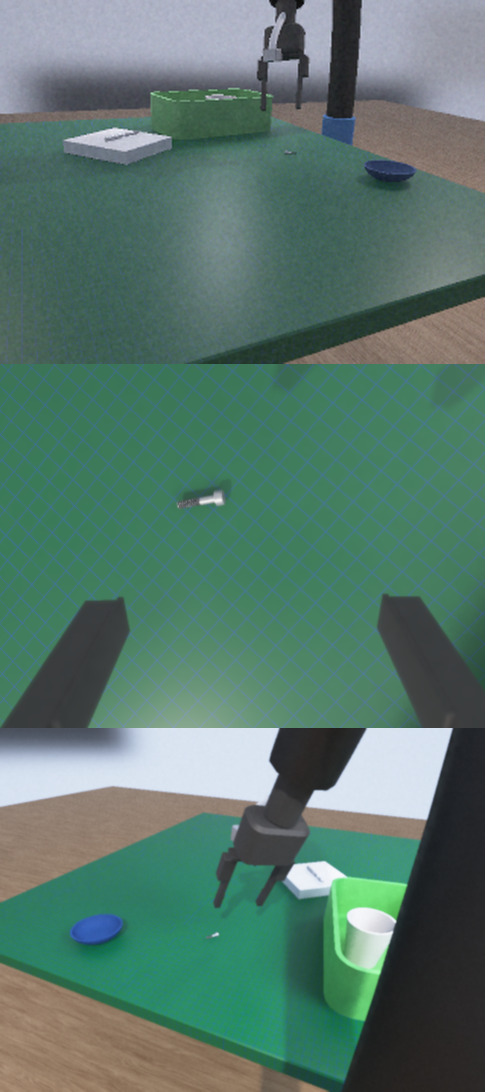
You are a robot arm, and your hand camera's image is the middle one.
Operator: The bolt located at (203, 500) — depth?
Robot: Around 17.5 centimetres.
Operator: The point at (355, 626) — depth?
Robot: Around 17.4 centimetres.
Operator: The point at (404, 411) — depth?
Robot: Around 16.0 centimetres.
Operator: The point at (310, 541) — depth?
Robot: Around 17.4 centimetres.
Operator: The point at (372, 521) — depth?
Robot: Around 16.8 centimetres.
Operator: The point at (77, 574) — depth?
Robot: Around 19.7 centimetres.
